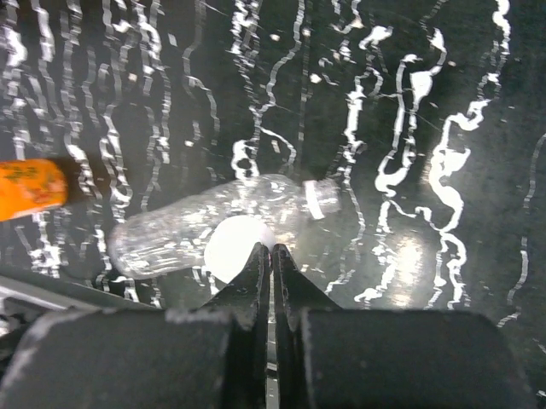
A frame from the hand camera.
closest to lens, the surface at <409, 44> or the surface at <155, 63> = The surface at <409, 44>
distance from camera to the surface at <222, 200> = 319 millimetres
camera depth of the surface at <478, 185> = 245 millimetres
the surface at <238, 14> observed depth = 281 millimetres
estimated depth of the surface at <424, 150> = 252 millimetres
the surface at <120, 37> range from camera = 329 millimetres
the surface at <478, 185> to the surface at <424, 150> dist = 46 millimetres
